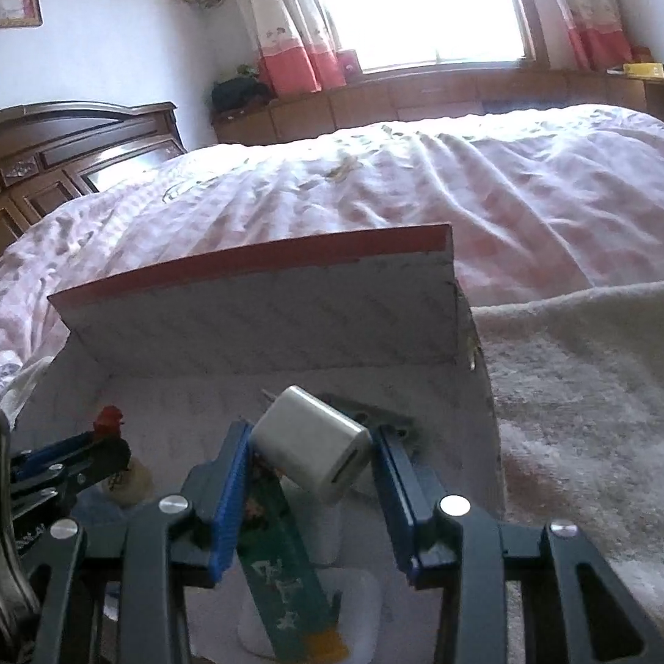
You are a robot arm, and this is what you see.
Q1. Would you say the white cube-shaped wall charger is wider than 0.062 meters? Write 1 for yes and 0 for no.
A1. 0

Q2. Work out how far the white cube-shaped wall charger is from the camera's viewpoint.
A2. Approximately 0.102 meters

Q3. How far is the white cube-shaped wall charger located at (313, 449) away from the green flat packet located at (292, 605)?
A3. Approximately 0.056 meters

